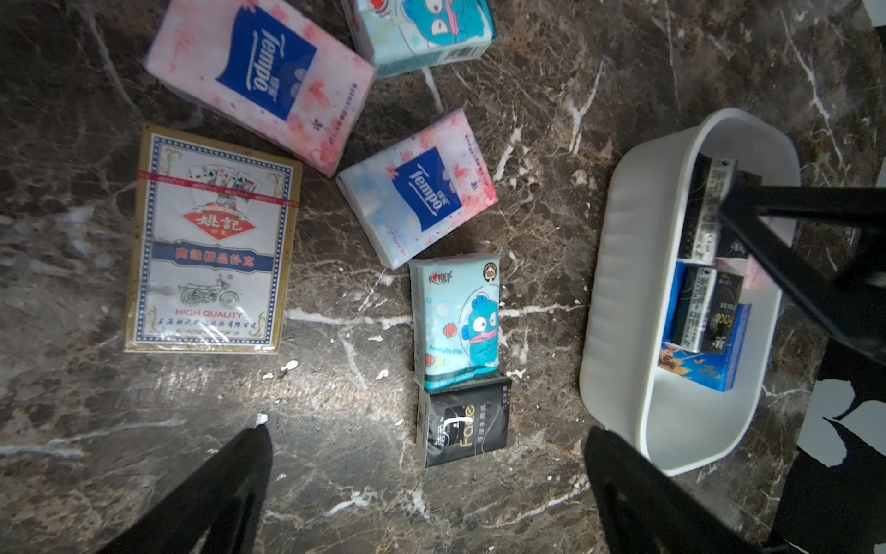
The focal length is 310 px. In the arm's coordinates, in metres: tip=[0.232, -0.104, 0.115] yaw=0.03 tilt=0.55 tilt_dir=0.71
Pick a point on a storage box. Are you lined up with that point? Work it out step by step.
Storage box: at (619, 287)
Where the gripper would land: (361, 337)
Gap right in the picture ~ 0.182 m
Gap up in the picture ~ 0.019 m
Picture right, in the arm's axes = (cos(yaw), sin(yaw)) = (cos(0.03), sin(0.03)) = (1.000, 0.030)
Picture up, in the arm's axes = (-sin(yaw), cos(yaw)) = (-0.030, 1.000)
Move = gap right * picture right + gap up * picture up = 0.182 * (1.000, 0.030) + 0.019 * (-0.030, 1.000) = (0.181, 0.024) m
Goal = tip + move = (0.232, -0.104) + (0.181, 0.024) = (0.413, -0.080) m
Distance to move = sqrt(0.181**2 + 0.024**2) = 0.183 m
Lined up (within 0.02 m)? 0.183 >= 0.02, so no
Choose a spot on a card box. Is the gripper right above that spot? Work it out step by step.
Card box: at (211, 240)
Where the gripper would land: (361, 337)
Gap right in the picture ~ -0.067 m
Gap up in the picture ~ 0.057 m
Picture right, in the arm's axes = (cos(yaw), sin(yaw)) = (cos(0.03), sin(0.03)) = (1.000, 0.030)
Picture up, in the arm's axes = (-sin(yaw), cos(yaw)) = (-0.030, 1.000)
Move = gap right * picture right + gap up * picture up = -0.067 * (1.000, 0.030) + 0.057 * (-0.030, 1.000) = (-0.069, 0.055) m
Goal = tip + move = (0.232, -0.104) + (-0.069, 0.055) = (0.163, -0.049) m
Distance to move = sqrt((-0.069)**2 + 0.055**2) = 0.088 m
Lined up (within 0.02 m)? 0.088 >= 0.02, so no
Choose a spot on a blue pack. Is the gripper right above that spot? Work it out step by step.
Blue pack: at (705, 365)
Where the gripper would land: (361, 337)
Gap right in the picture ~ 0.290 m
Gap up in the picture ~ -0.054 m
Picture right, in the arm's axes = (cos(yaw), sin(yaw)) = (cos(0.03), sin(0.03)) = (1.000, 0.030)
Picture up, in the arm's axes = (-sin(yaw), cos(yaw)) = (-0.030, 1.000)
Move = gap right * picture right + gap up * picture up = 0.290 * (1.000, 0.030) + (-0.054) * (-0.030, 1.000) = (0.292, -0.045) m
Goal = tip + move = (0.232, -0.104) + (0.292, -0.045) = (0.524, -0.149) m
Distance to move = sqrt(0.292**2 + (-0.045)**2) = 0.295 m
Lined up (within 0.02 m)? 0.295 >= 0.02, so no
